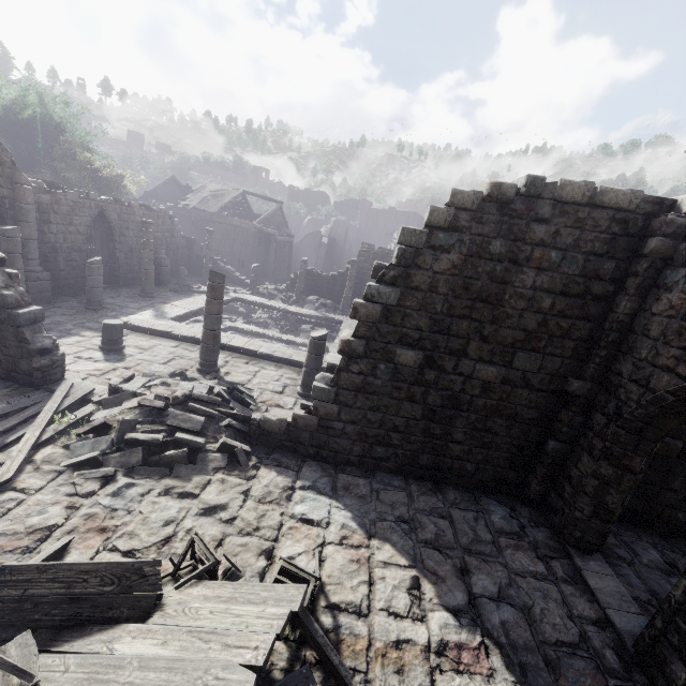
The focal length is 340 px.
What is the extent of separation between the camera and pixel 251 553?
564 cm

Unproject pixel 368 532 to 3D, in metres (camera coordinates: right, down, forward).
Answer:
(0.48, 3.61, 6.54)

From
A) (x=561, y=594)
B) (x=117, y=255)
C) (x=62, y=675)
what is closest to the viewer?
(x=62, y=675)

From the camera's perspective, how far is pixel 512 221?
21.5ft

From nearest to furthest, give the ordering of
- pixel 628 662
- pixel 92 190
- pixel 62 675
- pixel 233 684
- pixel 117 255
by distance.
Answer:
pixel 233 684
pixel 62 675
pixel 628 662
pixel 117 255
pixel 92 190

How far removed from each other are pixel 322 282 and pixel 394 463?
66.6 feet

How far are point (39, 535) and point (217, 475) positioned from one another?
2.78 meters

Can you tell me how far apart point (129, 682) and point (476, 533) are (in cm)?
604

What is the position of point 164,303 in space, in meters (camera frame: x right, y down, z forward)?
(-9.24, -2.03, 17.77)

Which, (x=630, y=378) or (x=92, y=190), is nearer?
(x=630, y=378)

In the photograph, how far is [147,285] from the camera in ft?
59.5

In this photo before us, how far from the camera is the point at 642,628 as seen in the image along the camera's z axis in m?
5.54

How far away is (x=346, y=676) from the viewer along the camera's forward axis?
4.26 m

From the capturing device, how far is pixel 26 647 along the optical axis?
3533 mm

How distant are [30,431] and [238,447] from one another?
13.3 feet

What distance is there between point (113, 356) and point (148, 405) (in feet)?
15.4

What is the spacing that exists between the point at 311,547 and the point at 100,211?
767 inches

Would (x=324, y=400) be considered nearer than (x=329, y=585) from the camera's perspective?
No

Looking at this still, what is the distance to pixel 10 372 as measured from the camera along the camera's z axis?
336 inches

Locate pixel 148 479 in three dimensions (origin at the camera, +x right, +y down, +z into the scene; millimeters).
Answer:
(-3762, 2643, 6633)

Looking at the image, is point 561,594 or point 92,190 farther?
point 92,190

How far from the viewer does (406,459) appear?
8.20 m

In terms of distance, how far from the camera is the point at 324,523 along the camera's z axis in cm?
655
